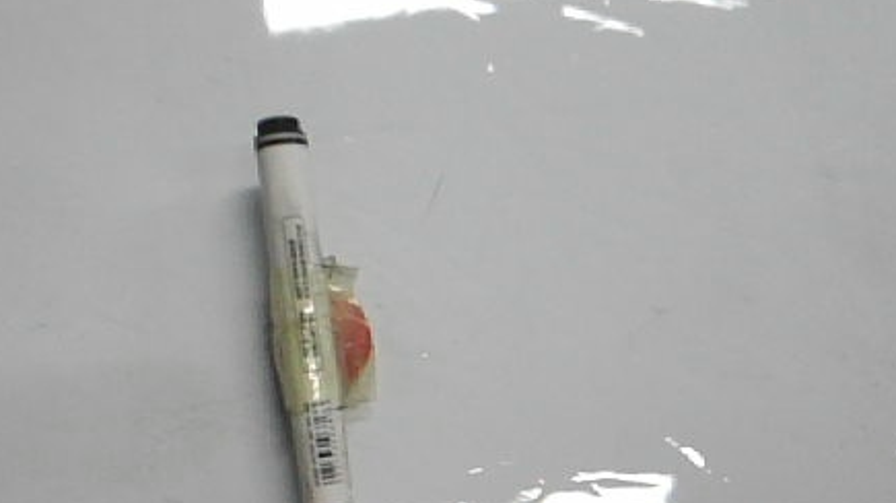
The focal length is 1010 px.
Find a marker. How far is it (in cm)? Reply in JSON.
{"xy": [299, 293], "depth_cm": 28.3}
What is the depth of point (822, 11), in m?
0.33
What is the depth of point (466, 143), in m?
0.32
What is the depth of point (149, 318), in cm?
30.5
